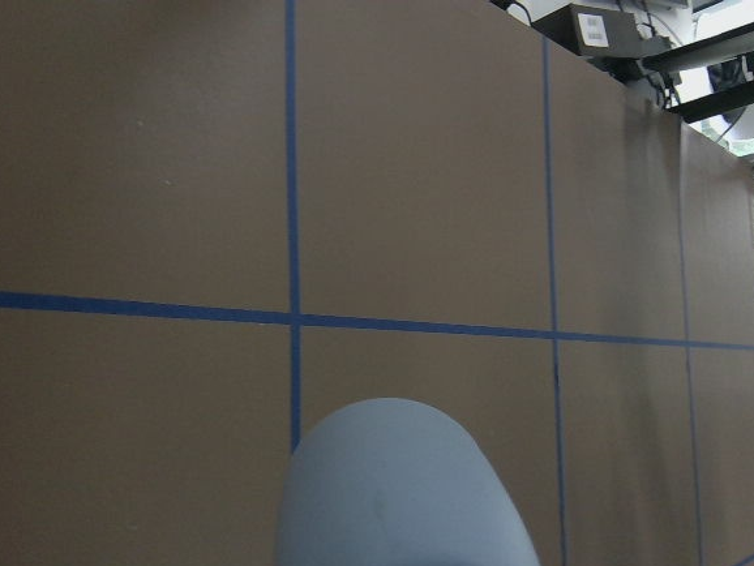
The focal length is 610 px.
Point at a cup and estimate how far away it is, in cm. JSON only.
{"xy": [406, 535], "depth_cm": 14.1}
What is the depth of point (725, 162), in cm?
115.5
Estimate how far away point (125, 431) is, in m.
0.425
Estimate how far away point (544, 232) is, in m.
0.764
